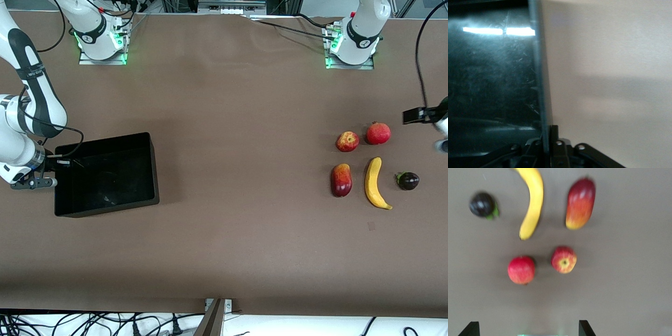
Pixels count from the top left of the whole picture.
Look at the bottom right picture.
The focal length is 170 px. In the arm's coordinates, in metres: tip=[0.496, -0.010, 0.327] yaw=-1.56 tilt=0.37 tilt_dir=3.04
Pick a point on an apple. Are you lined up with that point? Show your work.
Apple: pixel (564, 260)
Going straight down, the gripper lands at: (542, 230)
Offset right in the image ~ 0.058 m
Offset up in the image ~ -0.065 m
Image right, in the arm's axes = (cos(yaw), sin(yaw)) = (cos(-1.56), sin(-1.56)) = (0.011, -1.000)
Image up, in the arm's axes = (-sin(yaw), cos(yaw)) = (1.000, 0.011)
Move = offset right * image right + offset up * image up = 0.058 * (0.011, -1.000) + (-0.065) * (1.000, 0.011) = (-0.064, -0.059) m
New position = tip + move = (0.496, -0.010) + (-0.064, -0.059) = (0.432, -0.069) m
Length of the move = sqrt((-0.064)**2 + (-0.059)**2) = 0.087 m
Lined up (within 0.02 m)? 0.087 >= 0.02, so no
